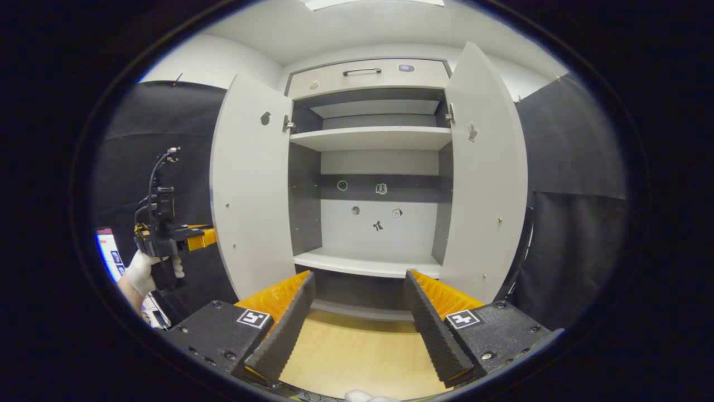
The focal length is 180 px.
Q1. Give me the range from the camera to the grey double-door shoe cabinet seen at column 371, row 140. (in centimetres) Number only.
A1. 39.7

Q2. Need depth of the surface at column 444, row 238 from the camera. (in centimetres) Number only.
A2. 39.0

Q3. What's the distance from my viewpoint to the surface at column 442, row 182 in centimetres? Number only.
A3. 43.4

